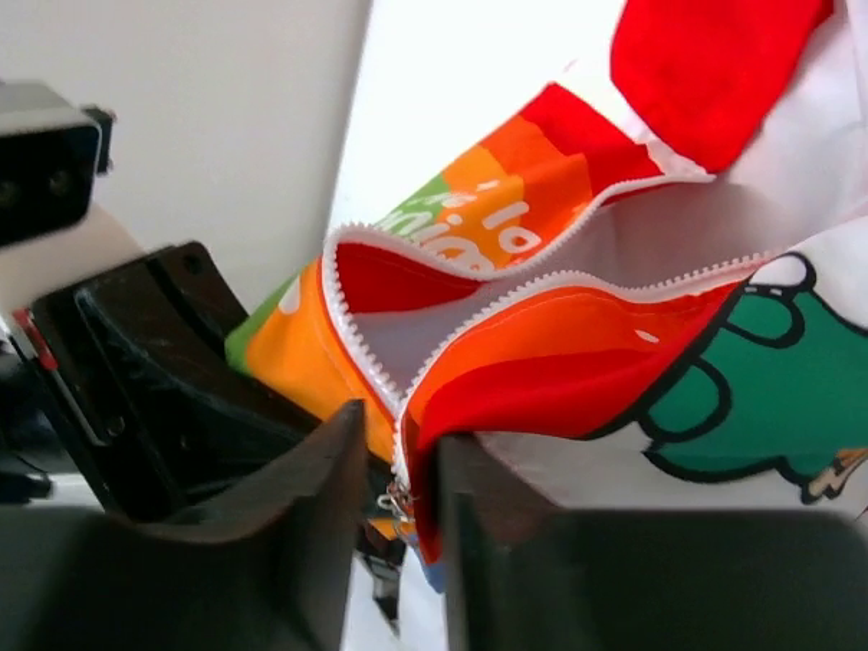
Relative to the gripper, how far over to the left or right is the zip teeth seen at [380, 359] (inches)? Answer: left: 0.3 inches
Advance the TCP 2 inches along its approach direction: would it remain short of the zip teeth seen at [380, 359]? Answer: no
